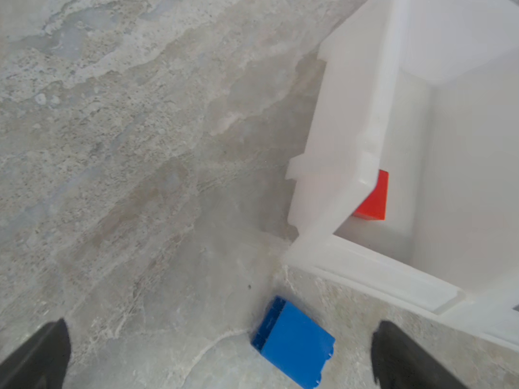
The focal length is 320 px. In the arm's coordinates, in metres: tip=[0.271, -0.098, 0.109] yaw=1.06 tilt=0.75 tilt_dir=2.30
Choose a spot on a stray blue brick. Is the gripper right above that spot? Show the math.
Stray blue brick: pixel (292, 341)
Where the gripper would land: (171, 283)
Error right in the picture ~ 0.067 m
Error up in the picture ~ -0.029 m
Picture right, in the arm's axes = (cos(yaw), sin(yaw)) = (cos(1.06), sin(1.06)) = (0.489, 0.872)
Picture up, in the arm's axes = (-sin(yaw), cos(yaw)) = (-0.872, 0.489)
Move = error right * picture right + error up * picture up = 0.067 * (0.489, 0.872) + (-0.029) * (-0.872, 0.489) = (0.058, 0.044) m
New position = tip + move = (0.271, -0.098) + (0.058, 0.044) = (0.329, -0.054) m
Length of the move = sqrt(0.058**2 + 0.044**2) = 0.073 m
Lined up (within 0.02 m)? 0.073 >= 0.02, so no
